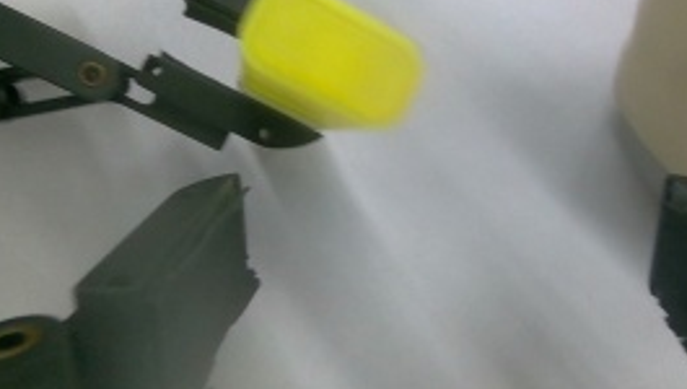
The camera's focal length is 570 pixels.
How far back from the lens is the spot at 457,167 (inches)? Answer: 6.9 in
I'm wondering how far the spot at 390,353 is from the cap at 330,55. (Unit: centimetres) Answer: 8.9 cm
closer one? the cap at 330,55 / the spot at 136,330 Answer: The spot at 136,330
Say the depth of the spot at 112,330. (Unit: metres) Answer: 0.070 m
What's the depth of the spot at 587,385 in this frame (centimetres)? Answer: 14.3 cm
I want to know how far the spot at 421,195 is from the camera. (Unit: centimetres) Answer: 17.4 cm
